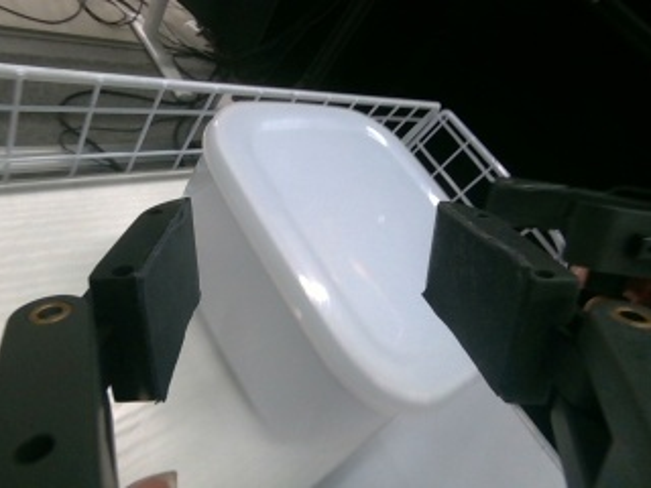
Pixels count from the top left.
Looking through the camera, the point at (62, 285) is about 34.4 centimeters away.
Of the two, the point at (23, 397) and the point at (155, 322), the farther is the point at (155, 322).
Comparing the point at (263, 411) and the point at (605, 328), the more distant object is the point at (263, 411).
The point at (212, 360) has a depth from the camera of 37.3 centimeters.
